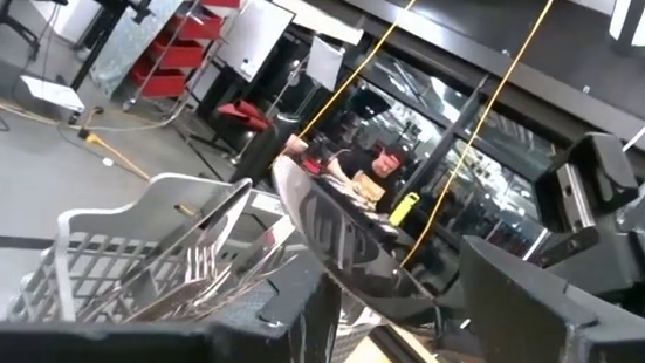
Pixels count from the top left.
**Lateral offset, tool tip to the rounded bowl @ (320,223)?**
0.019 meters to the left

**Lateral offset, tool tip to the shiny spoon @ (336,239)?**
0.015 meters to the left

**depth from camera for the shiny spoon @ (336,239)
a: 0.058 meters
b: 0.023 meters
c: 0.037 meters
d: 0.091 meters**
d

**image from the wrist: is it up or down to get on the shiny spoon @ (336,239)
a: up
b: down**
a

**Find the gripper-frame vertical offset from the pointing axis to the rounded bowl @ (320,223).**
0.017 meters up

